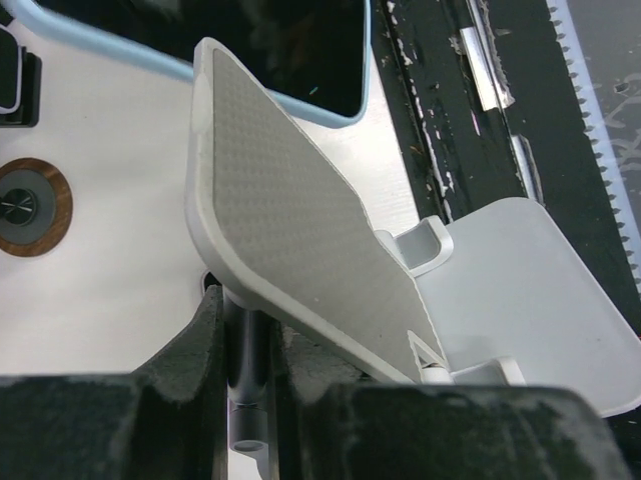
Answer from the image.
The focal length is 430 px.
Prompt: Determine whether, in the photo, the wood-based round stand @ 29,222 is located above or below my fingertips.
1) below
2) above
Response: 2) above

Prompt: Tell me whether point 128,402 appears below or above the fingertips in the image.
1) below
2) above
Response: 1) below

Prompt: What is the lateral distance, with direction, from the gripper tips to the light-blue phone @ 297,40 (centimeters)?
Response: 2.0 cm right.

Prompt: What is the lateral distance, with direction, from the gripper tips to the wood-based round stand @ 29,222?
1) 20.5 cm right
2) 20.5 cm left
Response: 2) 20.5 cm left

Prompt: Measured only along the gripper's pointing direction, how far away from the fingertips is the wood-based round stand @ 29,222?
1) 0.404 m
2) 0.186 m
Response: 2) 0.186 m

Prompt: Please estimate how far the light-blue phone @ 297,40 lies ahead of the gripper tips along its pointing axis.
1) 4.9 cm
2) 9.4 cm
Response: 2) 9.4 cm

